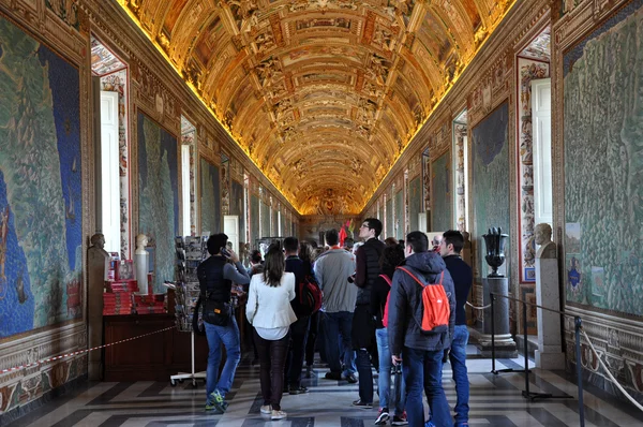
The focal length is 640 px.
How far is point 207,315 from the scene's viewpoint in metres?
7.42

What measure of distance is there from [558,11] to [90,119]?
25.6 ft

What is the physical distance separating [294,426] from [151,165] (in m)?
8.80

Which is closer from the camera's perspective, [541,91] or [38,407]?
[38,407]

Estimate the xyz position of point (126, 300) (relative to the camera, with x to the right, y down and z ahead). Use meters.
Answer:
(-3.03, 1.36, 9.98)

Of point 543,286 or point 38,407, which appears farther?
point 543,286

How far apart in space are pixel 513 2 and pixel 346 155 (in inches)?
1346

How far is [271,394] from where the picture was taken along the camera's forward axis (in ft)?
24.3

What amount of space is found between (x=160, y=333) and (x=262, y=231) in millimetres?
26959

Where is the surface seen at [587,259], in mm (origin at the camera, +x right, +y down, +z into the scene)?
(3835, 656, 9211)

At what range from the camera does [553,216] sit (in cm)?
1061

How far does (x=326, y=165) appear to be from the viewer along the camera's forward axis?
5181cm

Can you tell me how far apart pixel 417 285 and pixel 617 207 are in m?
3.89

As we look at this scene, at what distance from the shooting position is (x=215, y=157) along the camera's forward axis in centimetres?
2216

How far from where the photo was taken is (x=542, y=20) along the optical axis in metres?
11.2

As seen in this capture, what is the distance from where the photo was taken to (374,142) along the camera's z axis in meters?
36.5

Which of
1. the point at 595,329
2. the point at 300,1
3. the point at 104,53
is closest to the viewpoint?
the point at 595,329

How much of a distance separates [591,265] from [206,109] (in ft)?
44.3

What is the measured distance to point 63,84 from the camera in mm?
9430

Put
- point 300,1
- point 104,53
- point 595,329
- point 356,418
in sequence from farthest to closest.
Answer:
point 300,1 → point 104,53 → point 595,329 → point 356,418

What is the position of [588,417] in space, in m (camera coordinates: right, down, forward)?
(2.96, 2.26, 7.09)

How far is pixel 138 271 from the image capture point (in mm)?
12523
